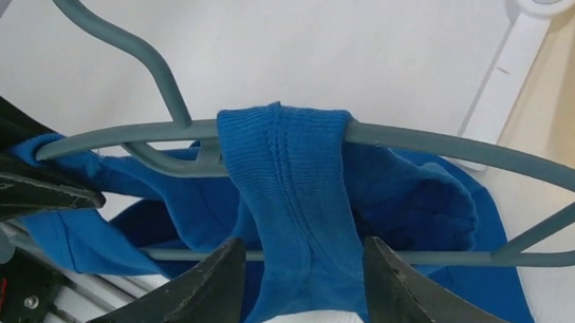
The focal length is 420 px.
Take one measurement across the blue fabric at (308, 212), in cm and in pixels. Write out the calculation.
True span ≈ 32.9 cm
Endpoints: (33, 236), (489, 197)
Span in pixels = √((489 − 33)² + (236 − 197)²) = 458 px
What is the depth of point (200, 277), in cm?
10.3
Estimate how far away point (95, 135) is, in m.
0.174
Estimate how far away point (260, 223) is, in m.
0.175
